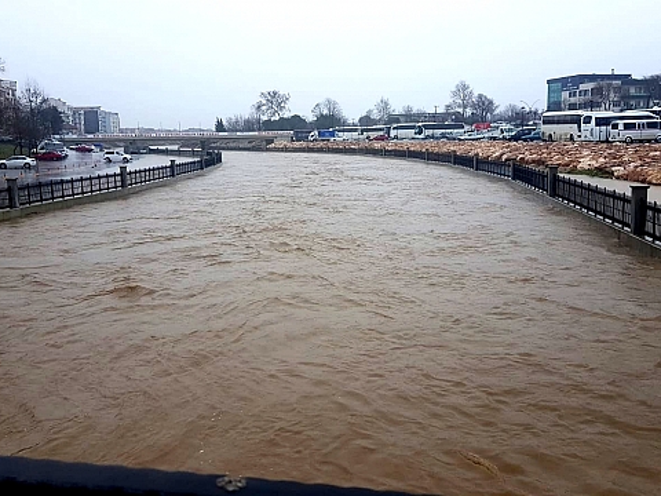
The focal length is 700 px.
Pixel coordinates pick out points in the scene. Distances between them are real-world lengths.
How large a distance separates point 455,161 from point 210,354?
4200 centimetres

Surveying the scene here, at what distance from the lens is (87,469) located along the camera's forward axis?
4.85ft

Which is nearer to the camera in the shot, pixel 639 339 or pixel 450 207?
pixel 639 339

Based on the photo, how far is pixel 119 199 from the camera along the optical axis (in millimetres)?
31603

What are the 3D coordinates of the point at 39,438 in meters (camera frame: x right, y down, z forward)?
(-2.89, 1.90, 7.02)

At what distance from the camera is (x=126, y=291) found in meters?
13.2

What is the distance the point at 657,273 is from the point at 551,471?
862cm

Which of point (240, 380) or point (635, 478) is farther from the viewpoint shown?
point (240, 380)

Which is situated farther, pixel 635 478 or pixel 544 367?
pixel 544 367

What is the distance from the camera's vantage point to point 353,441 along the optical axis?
22.5ft

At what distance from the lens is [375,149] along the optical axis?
74.7 metres

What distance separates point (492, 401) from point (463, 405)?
1.14 ft

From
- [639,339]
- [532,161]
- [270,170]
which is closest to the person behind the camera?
[639,339]

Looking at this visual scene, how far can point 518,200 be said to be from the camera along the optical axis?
89.3ft

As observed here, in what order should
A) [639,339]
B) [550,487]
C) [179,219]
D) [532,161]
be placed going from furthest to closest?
[532,161] > [179,219] > [639,339] > [550,487]

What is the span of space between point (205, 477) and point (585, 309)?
424 inches

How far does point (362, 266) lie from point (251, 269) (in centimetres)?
242

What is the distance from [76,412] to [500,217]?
57.1ft

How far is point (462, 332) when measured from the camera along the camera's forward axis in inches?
401

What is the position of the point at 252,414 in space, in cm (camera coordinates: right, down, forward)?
(-83, 178, 753)

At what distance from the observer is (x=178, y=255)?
1701 centimetres

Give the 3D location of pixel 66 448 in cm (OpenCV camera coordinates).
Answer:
(-254, 193, 681)

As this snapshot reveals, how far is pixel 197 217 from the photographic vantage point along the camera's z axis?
81.2ft
